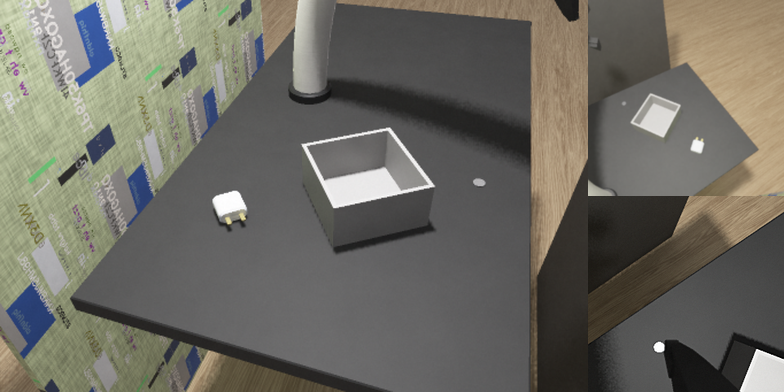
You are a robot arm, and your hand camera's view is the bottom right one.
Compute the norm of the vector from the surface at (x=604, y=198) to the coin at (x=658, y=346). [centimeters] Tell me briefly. The 3D distance between the surface at (x=604, y=198) and the coin at (x=658, y=346) comes to 35.4 centimeters.
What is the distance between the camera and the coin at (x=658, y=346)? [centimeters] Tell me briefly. The camera is separated from the coin at (x=658, y=346) by 40.4 centimeters.
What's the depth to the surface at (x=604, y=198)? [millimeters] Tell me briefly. The depth of the surface at (x=604, y=198) is 462 millimeters.
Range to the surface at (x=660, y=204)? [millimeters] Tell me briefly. Looking through the camera, the surface at (x=660, y=204) is about 750 millimeters away.
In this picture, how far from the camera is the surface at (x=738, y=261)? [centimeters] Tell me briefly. In camera coordinates, the surface at (x=738, y=261) has a depth of 44.5 centimeters.
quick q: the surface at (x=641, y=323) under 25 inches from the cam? yes
